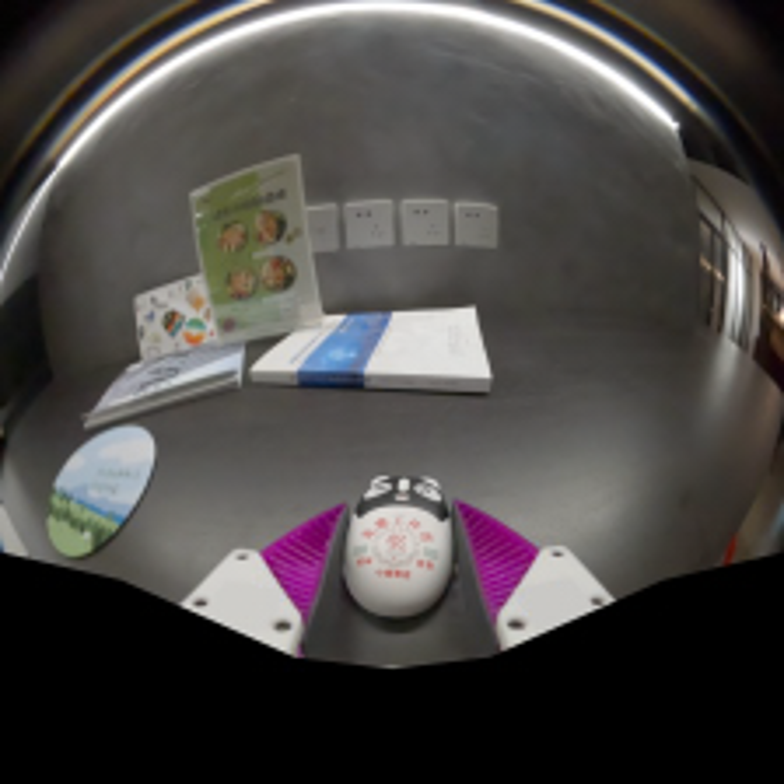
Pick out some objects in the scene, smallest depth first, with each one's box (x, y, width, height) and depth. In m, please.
- white book: [252, 308, 242, 84], 0.388 m
- white book: [84, 346, 161, 84], 0.399 m
- green menu sign: [192, 158, 130, 185], 0.436 m
- white wall socket: [308, 203, 32, 49], 0.489 m
- white patterned card: [133, 276, 84, 84], 0.496 m
- white wall socket: [343, 200, 53, 48], 0.498 m
- white wall socket: [399, 200, 53, 45], 0.506 m
- white wall socket: [455, 203, 45, 45], 0.510 m

